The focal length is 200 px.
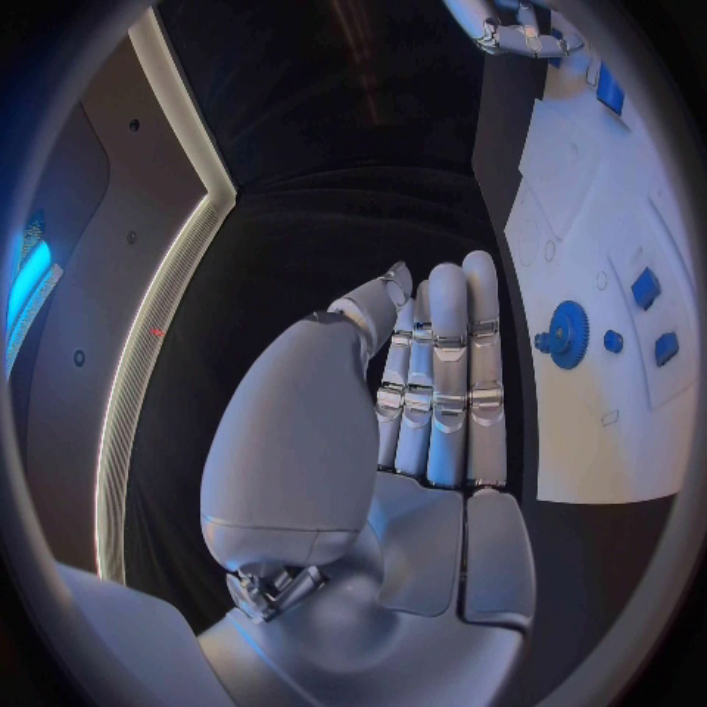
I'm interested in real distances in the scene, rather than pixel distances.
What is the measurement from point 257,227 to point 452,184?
118.6 centimetres

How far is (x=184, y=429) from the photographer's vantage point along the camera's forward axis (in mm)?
675

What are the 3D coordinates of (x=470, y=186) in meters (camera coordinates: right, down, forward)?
(0.624, -0.733, 0.833)

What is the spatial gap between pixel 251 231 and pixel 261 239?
166 millimetres

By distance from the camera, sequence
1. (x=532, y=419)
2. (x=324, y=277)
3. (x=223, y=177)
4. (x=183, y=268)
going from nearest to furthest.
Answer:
(x=532, y=419)
(x=324, y=277)
(x=183, y=268)
(x=223, y=177)

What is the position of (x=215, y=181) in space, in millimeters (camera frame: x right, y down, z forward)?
(-1227, -1205, 1232)

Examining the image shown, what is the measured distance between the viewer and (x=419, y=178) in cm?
92.0

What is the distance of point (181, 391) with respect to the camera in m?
0.75

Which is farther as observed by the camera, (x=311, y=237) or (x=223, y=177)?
(x=223, y=177)

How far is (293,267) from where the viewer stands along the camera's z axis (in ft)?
2.78

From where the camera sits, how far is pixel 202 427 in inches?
26.07

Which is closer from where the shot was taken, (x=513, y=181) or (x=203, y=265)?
(x=513, y=181)

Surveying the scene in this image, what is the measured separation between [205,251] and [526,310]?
178.8 centimetres

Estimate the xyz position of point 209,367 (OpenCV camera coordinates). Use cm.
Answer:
(-65.9, 4.9, 75.5)

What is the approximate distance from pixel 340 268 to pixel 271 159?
1207 millimetres

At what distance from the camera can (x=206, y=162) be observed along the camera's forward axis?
1138 mm

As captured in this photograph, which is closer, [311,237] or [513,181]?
[513,181]

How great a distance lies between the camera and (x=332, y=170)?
1160 mm

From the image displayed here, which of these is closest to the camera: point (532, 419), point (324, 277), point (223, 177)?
point (532, 419)

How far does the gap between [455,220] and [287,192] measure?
110.2cm

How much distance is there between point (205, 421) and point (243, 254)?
773 mm

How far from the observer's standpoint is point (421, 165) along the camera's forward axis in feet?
3.05

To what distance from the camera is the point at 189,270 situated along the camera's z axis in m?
1.06
